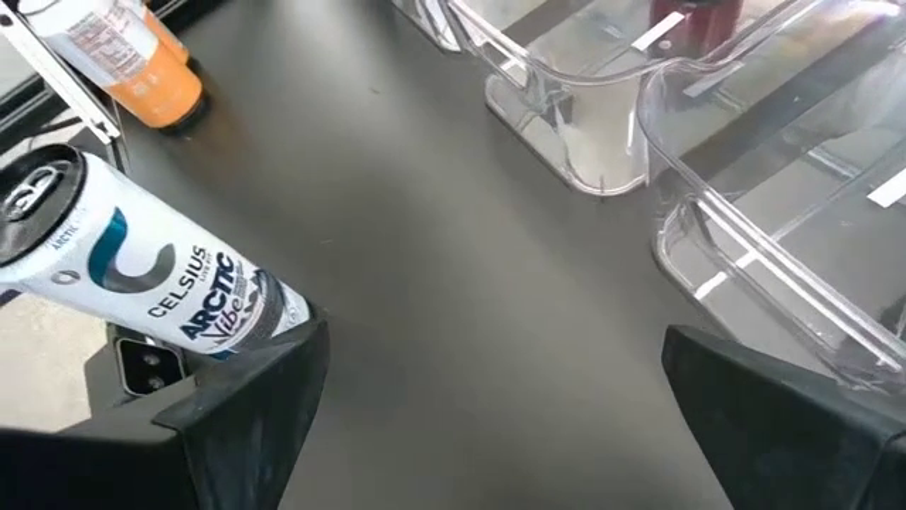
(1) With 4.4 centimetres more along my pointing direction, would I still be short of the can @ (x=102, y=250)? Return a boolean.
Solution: true
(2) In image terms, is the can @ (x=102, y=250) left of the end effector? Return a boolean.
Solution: true
